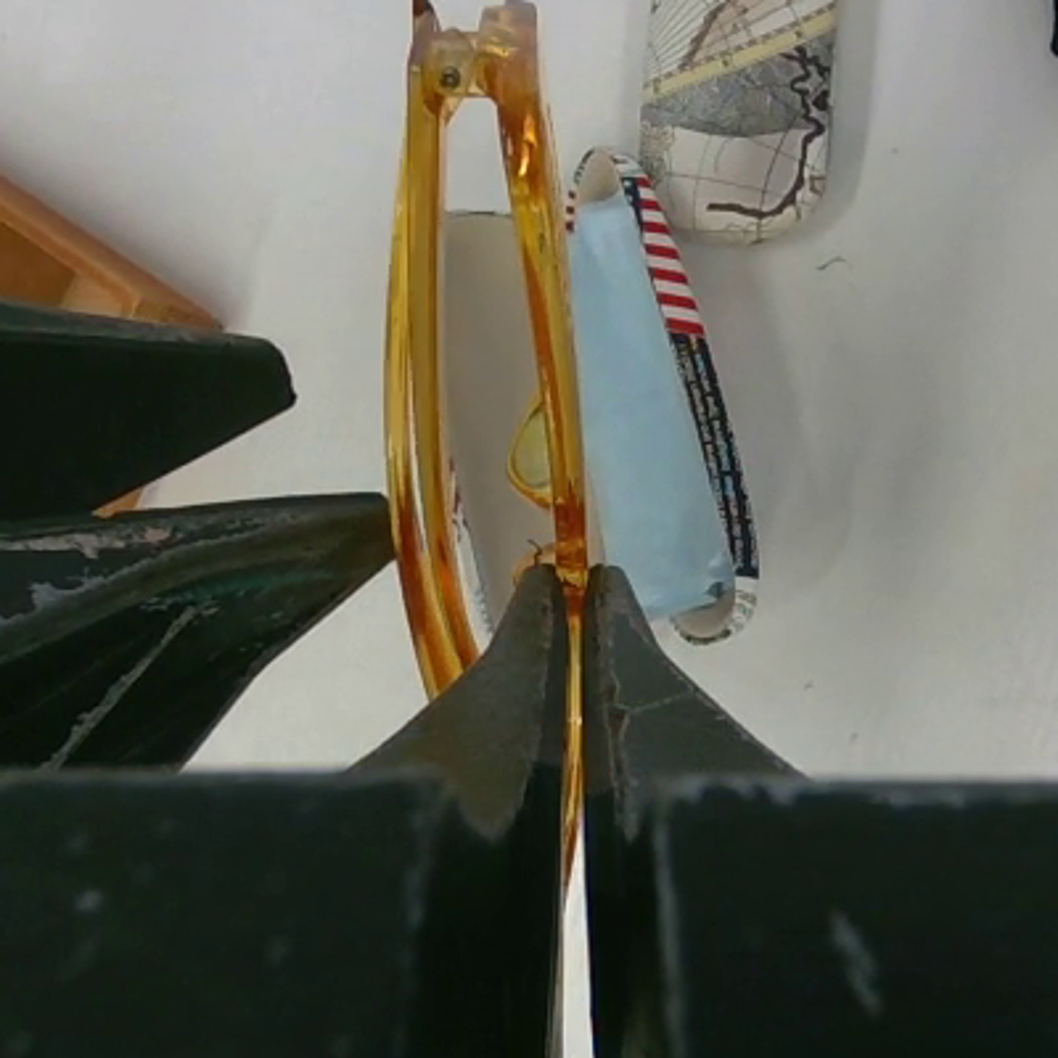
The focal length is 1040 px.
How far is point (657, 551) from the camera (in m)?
0.325
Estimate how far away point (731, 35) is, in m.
0.317
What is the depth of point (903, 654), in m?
0.318
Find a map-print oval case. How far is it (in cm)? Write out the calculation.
Pixel: (736, 120)
Edges: (652, 26), (834, 39)
Apparent size = √((834 − 652)² + (39 − 26)²) = 182 px
Actual size ≈ 5.7 cm
Distance = focal length × actual size / apparent size = 1040 × 5.7 / 182 = 32.6 cm
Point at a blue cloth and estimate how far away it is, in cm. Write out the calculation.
Pixel: (659, 519)
Edges: (576, 219), (683, 609)
Apparent size = √((683 − 576)² + (609 − 219)²) = 404 px
Actual size ≈ 13.5 cm
Distance = focal length × actual size / apparent size = 1040 × 13.5 / 404 = 34.8 cm
